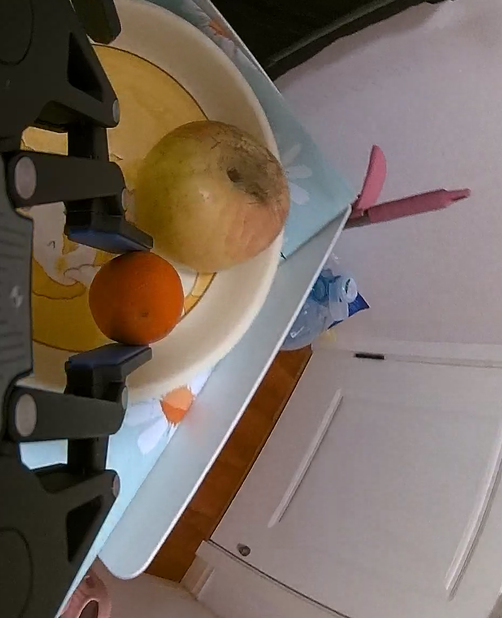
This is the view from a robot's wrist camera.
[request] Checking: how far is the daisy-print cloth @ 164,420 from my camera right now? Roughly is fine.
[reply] approximately 21 cm
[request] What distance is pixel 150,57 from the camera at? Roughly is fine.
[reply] approximately 19 cm
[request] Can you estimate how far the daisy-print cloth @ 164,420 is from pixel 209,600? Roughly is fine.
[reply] approximately 112 cm
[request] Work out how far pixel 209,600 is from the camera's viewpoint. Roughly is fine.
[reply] approximately 98 cm
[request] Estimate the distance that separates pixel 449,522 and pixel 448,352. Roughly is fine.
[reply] approximately 49 cm
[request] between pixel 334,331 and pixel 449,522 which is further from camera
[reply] pixel 334,331
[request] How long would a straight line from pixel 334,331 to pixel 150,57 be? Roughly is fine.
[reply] approximately 126 cm
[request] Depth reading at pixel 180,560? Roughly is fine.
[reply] approximately 109 cm
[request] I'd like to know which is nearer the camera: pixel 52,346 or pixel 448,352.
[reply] pixel 52,346
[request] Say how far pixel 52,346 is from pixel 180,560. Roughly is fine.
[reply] approximately 122 cm
